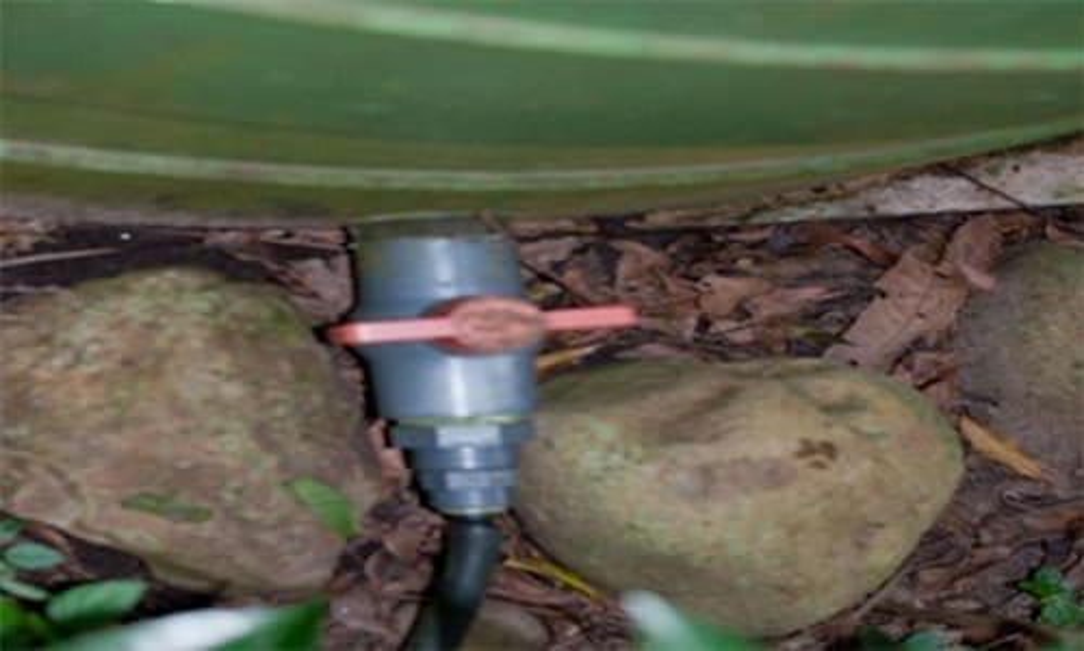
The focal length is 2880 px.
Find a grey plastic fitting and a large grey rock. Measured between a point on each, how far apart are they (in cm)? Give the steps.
Grey plastic fitting: pixel (439, 378), depth: about 100.3 cm
Large grey rock: pixel (736, 482), depth: about 109.0 cm
Difference across the image: about 11.7 cm
Depth difference = 109.0 - 100.3 = 8.7 cm
Total distance = sqrt(difference across the image^2 + depth difference^2) = sqrt(11.7^2 + 8.7^2) = 14.6 cm
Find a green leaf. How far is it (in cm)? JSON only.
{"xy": [94, 604], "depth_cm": 97.8}
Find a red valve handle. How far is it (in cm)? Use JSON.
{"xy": [482, 324], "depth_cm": 98.9}
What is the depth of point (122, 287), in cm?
104.9
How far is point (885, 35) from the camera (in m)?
0.879
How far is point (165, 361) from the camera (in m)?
1.035
